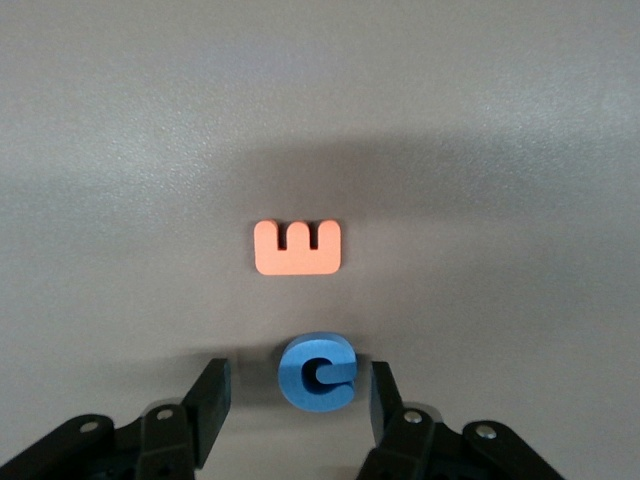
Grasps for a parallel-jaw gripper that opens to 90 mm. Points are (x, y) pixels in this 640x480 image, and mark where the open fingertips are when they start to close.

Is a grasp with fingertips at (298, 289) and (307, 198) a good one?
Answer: Yes

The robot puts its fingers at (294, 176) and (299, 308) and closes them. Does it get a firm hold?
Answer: Yes

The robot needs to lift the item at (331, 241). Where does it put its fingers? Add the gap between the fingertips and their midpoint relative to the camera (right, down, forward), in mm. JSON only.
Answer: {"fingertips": [[299, 190], [299, 296]], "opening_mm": 41, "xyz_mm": [-9, 0, 149]}

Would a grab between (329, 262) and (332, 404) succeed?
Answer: No

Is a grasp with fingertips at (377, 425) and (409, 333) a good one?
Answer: No

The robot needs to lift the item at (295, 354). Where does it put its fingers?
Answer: [[252, 366], [380, 367]]

